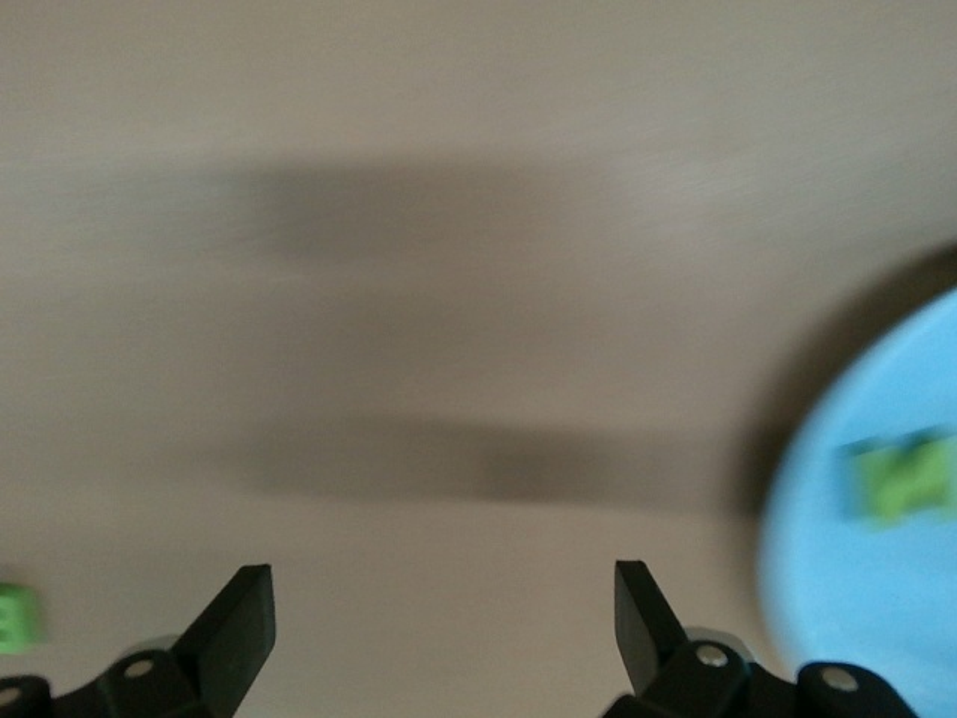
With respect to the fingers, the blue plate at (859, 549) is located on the right.
